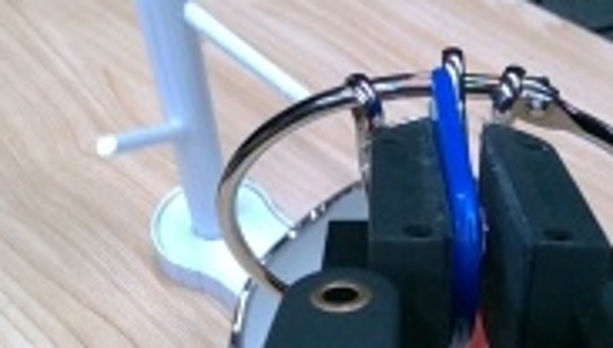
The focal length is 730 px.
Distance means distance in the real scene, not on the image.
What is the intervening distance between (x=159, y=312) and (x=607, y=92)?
28.0cm

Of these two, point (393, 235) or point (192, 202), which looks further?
point (192, 202)

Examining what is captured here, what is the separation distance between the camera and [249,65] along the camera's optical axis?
0.268 m

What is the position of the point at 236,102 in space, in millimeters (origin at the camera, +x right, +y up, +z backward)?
(-39, 42, -433)

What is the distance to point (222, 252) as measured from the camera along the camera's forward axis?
0.345 meters

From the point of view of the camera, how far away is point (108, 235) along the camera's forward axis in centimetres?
37.3

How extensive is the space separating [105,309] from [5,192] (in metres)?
0.098

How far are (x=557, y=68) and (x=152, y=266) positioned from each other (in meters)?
0.263

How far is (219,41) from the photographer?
0.869ft

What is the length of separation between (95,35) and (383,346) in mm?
453

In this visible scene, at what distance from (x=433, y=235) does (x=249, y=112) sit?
1.154 ft

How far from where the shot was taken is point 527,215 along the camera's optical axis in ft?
0.263

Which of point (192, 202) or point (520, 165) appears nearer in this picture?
point (520, 165)

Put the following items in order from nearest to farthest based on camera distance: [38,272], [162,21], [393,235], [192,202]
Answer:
[393,235] → [162,21] → [192,202] → [38,272]

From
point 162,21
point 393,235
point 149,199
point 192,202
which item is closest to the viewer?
point 393,235

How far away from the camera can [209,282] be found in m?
0.340

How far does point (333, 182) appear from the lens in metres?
0.390

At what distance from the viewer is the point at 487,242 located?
3.58 inches

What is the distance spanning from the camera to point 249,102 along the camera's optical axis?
432 mm

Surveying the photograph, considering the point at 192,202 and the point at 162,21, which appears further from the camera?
the point at 192,202

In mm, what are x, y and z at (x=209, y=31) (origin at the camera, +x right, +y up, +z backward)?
(-33, 51, -263)

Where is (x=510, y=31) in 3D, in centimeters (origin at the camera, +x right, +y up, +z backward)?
(13.4, 9.3, -46.1)

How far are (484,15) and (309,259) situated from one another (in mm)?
282
